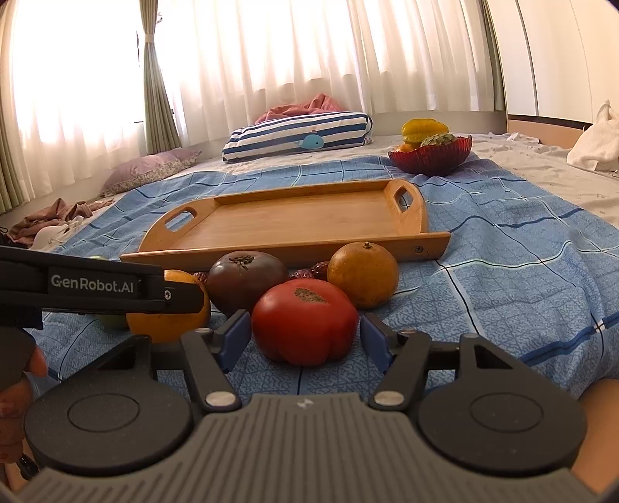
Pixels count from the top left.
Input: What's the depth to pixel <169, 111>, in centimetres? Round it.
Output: 165 centimetres.
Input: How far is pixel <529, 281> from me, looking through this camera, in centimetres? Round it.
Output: 18 centimetres.
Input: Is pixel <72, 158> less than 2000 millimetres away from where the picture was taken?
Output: Yes.
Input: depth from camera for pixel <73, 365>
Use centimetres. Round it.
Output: 17 centimetres.
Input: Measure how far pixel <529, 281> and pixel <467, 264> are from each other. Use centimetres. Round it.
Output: 6 centimetres.
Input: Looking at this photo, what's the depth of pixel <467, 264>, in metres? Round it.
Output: 0.20 metres.
